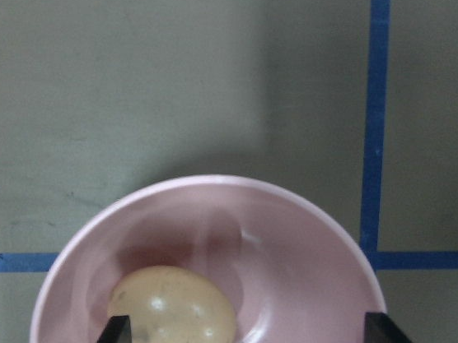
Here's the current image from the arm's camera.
how far do my fingers have to go to hit the brown egg at column 182, row 317, each way
Measure in meters. Answer in a sentence. Answer: I can touch the brown egg at column 182, row 317 with my fingertips by moving 0.026m to the left, 0.000m up and 0.006m forward.
Q: lateral offset of the pink bowl at column 299, row 283 from the end effector's fingertips. Measure in meters. Answer in a sentence. Answer: In the left-right direction, the pink bowl at column 299, row 283 is displaced from the claw by 0.028m to the right.
What's the approach distance from the fingertips to the pink bowl at column 299, row 283, in meters? Answer in a sentence. Answer: Along where the gripper points, the separation between its tips and the pink bowl at column 299, row 283 is 0.023m.
